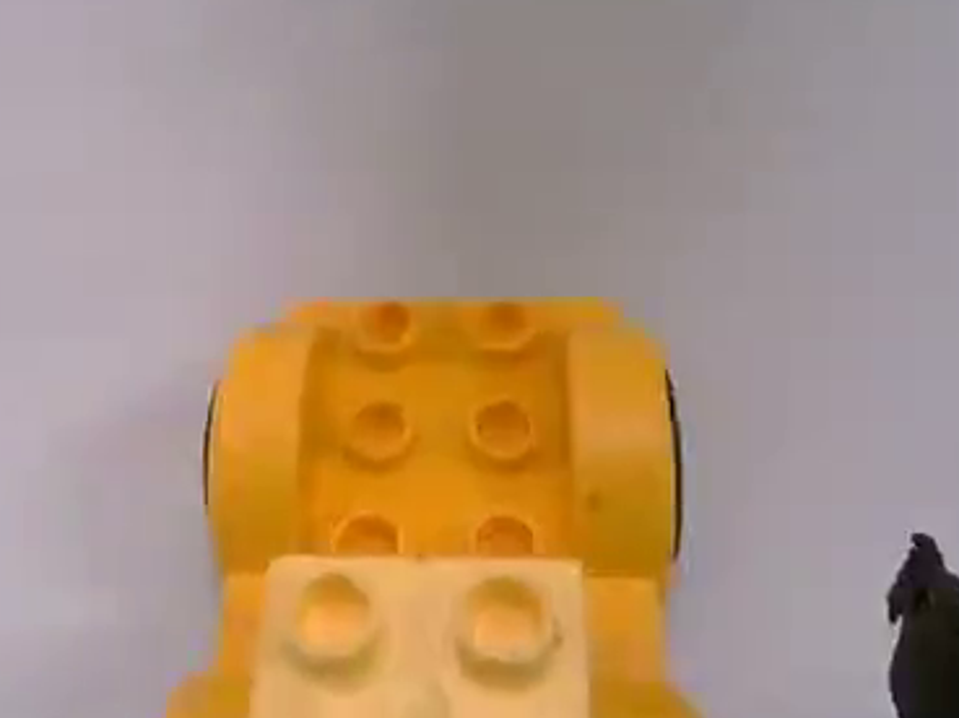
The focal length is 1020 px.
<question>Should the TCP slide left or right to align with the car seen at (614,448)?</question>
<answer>right</answer>
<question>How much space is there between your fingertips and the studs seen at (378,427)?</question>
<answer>approximately 1.6 in</answer>
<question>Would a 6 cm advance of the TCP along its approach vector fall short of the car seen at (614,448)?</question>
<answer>no</answer>
